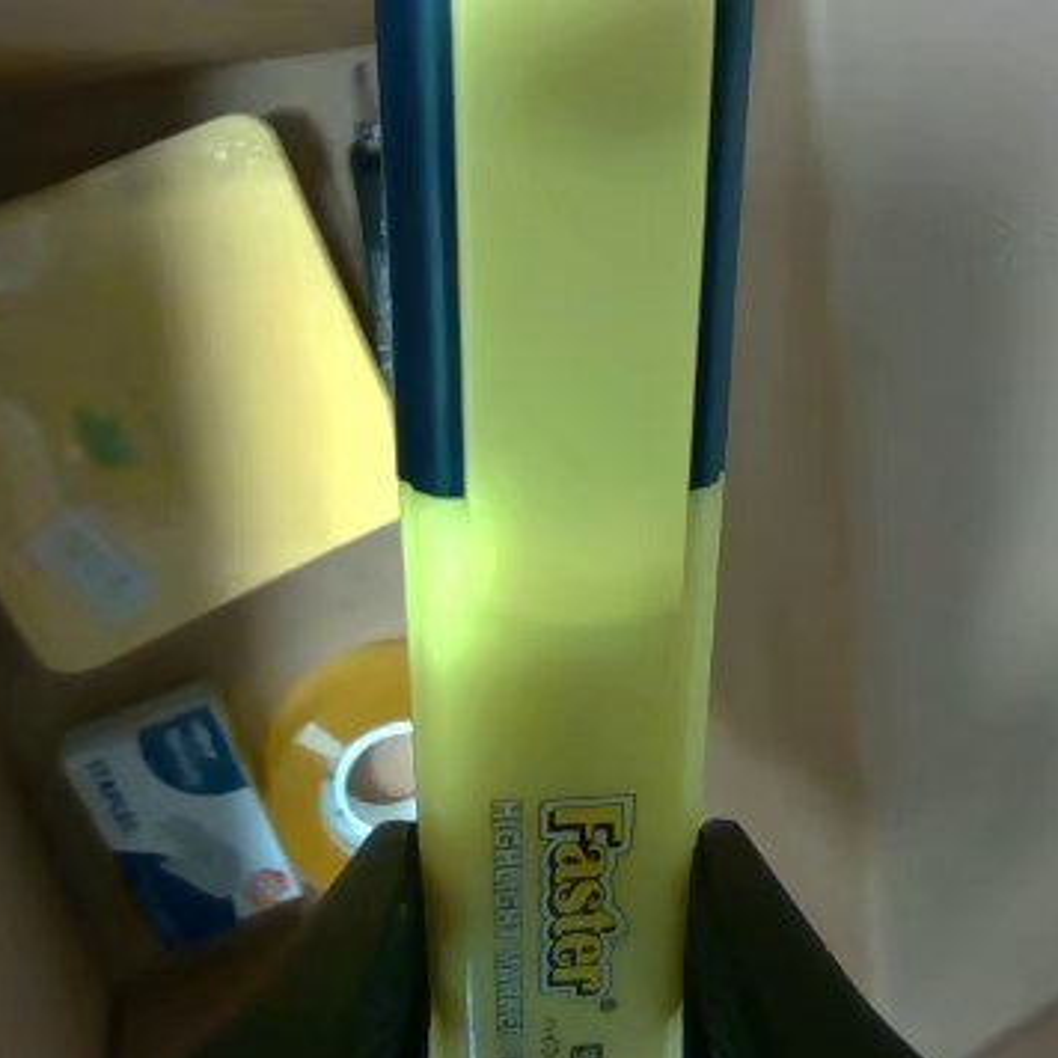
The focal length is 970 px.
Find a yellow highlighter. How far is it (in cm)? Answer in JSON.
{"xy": [563, 102], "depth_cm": 5.6}
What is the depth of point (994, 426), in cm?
13.1
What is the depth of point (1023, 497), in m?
0.137
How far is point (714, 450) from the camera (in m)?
0.065
